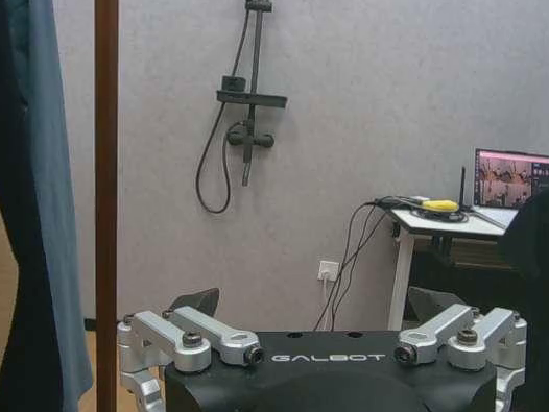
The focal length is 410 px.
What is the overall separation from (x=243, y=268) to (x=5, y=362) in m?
1.43

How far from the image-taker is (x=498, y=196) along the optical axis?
1.57 meters

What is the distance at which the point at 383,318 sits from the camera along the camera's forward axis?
1884 millimetres

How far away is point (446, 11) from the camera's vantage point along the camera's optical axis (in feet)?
5.38

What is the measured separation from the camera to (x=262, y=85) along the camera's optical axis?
1.73 meters

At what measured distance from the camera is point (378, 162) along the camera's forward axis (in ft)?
5.80

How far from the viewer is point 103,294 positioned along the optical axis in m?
1.07

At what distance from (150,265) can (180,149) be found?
0.55 meters

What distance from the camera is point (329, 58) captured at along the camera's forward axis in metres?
1.70

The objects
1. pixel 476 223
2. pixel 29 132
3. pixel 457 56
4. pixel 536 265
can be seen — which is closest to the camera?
pixel 29 132

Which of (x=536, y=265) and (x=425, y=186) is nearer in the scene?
(x=536, y=265)

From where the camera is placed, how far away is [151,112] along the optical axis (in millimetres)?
1772

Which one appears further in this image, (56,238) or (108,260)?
(108,260)

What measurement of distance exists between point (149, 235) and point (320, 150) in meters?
0.85

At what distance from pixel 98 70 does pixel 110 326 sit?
637 mm

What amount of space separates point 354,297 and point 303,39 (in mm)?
1158

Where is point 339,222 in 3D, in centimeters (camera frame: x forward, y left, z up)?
(182.5, -29.3, -7.4)

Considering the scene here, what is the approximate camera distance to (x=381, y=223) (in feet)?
5.90

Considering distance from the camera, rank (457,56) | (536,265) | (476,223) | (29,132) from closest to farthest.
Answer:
(29,132) < (536,265) < (476,223) < (457,56)

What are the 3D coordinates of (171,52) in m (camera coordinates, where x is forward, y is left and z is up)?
(1.723, 0.426, 0.640)

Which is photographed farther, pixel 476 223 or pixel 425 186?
pixel 425 186

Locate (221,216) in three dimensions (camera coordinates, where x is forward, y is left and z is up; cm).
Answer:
(184.3, 23.1, -4.6)

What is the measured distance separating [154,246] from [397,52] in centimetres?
134.7
